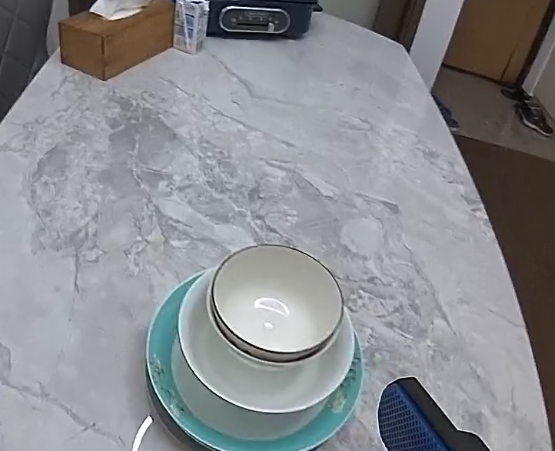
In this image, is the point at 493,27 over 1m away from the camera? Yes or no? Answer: Yes.
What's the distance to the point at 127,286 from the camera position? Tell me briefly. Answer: Approximately 0.515m.
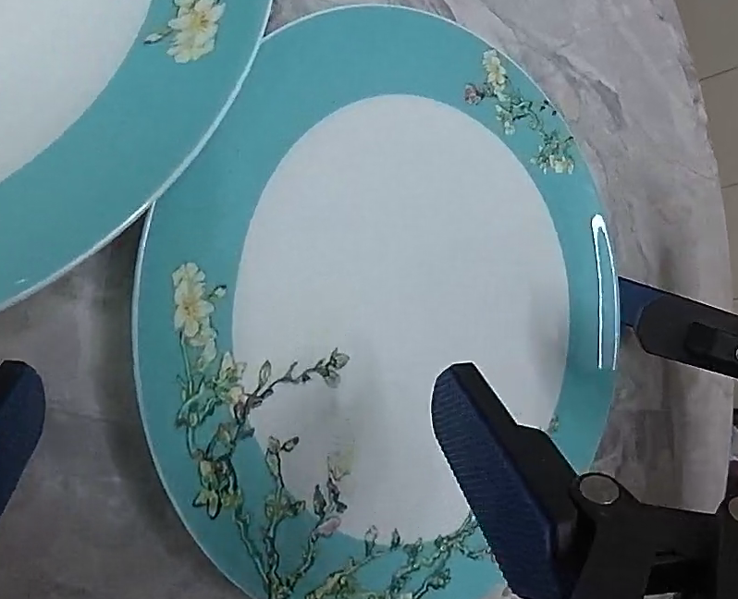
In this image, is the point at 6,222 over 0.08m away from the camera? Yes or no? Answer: Yes.
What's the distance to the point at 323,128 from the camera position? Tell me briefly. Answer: Approximately 0.174m.
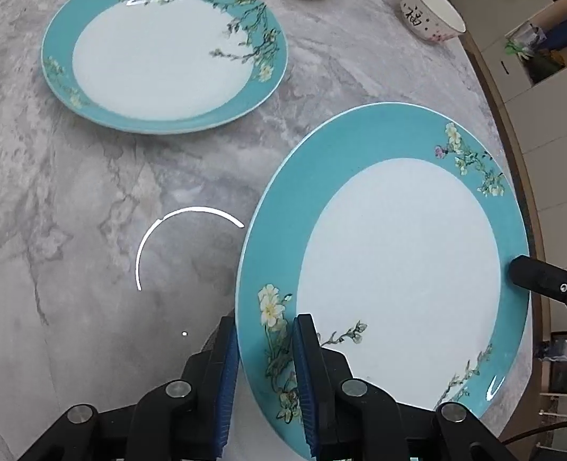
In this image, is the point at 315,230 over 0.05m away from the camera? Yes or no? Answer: Yes.
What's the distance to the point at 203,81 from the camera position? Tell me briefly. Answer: Approximately 0.285m.
